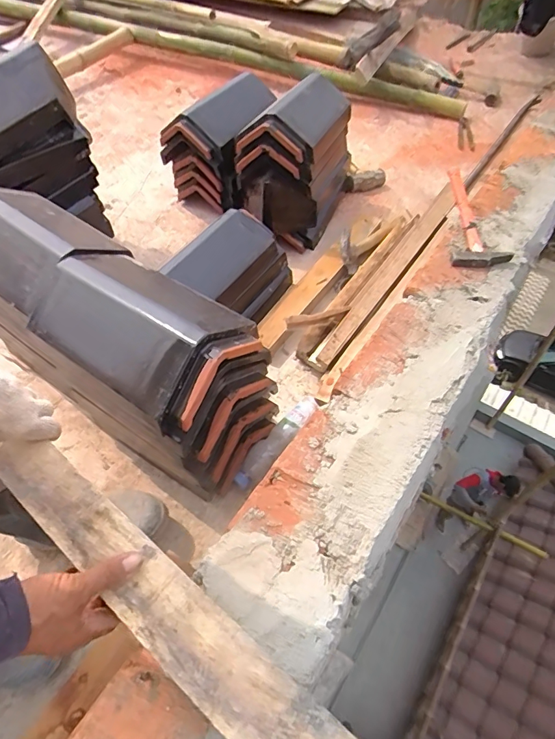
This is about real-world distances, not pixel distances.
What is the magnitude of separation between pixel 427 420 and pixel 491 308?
0.827 ft

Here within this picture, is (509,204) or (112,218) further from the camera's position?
(112,218)

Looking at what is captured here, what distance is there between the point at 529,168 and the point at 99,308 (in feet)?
2.999

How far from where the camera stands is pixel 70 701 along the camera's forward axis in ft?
2.059

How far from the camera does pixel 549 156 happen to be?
1.015 m

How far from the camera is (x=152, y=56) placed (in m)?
2.004

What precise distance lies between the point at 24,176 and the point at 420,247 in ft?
3.027

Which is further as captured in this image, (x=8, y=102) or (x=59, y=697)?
(x=8, y=102)

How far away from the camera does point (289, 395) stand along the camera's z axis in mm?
1012

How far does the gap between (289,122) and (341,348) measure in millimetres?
613

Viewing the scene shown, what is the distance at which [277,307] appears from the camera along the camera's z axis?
1.137 metres

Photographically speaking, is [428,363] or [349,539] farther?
[428,363]

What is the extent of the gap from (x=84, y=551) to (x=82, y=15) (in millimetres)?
2630

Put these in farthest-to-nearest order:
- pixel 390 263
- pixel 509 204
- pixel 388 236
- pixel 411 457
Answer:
pixel 388 236 → pixel 390 263 → pixel 509 204 → pixel 411 457

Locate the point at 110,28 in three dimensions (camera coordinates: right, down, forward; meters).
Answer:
(-0.775, -1.588, 2.088)

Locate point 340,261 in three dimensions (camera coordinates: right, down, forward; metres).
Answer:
(0.169, -0.288, 1.198)

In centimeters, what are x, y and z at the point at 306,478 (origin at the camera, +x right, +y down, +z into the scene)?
(3.5, 13.1, 54.1)

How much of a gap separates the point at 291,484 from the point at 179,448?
0.683ft

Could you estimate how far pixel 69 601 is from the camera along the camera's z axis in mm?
385

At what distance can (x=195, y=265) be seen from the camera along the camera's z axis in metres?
1.055

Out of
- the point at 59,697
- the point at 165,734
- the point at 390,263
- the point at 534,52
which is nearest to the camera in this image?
the point at 165,734

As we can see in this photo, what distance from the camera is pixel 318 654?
1.420 feet

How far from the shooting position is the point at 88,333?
0.682 metres
